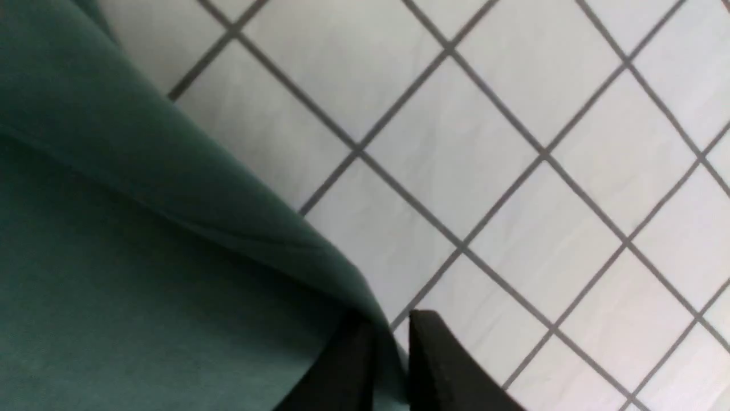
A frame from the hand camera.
**Between the spot at [478, 157] and the spot at [234, 273], which is at greater depth?**
The spot at [478, 157]

**Can you see whether the spot at [223, 307] or the spot at [668, 141] is farther from the camera?**
The spot at [668, 141]

**The spot at [143, 299] — depth?**
131 mm

**Range to the spot at [430, 189]?**
156 mm

**Between the spot at [234, 273] and the spot at [223, 307], how far is it?**
10 mm

**Estimate the distance from the camera to the spot at [498, 201].**
163 mm

**how far is it the spot at [430, 189] to the spot at [498, 201]**
24 mm

**In three-dimensional space, how far apart are the spot at [143, 299] and the spot at [478, 157]?**
102 mm

